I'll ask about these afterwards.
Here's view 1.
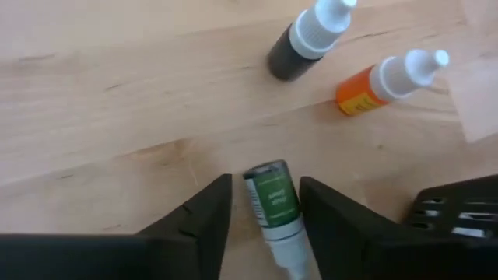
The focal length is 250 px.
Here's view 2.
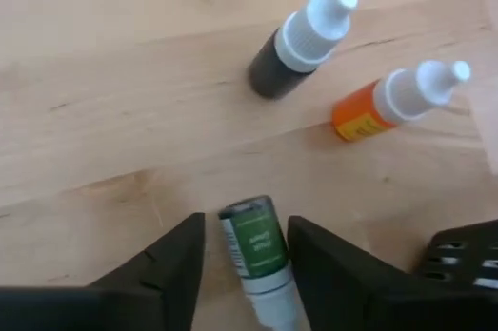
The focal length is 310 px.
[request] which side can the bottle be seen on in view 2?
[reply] right
